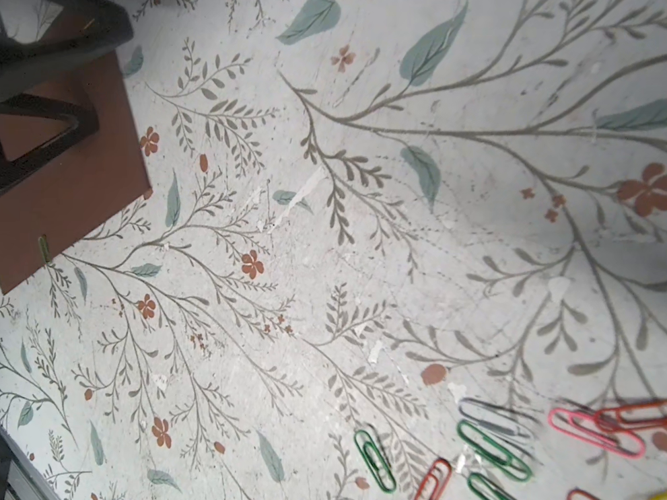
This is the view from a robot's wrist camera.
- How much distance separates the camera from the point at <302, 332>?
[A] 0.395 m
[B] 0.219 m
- [B]
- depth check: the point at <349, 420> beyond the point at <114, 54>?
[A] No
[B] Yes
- [A]
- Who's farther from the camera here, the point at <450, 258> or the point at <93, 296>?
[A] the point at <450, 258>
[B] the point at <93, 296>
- [B]
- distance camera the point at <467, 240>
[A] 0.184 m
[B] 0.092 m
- [A]
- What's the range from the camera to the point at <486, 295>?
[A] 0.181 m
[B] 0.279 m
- [A]
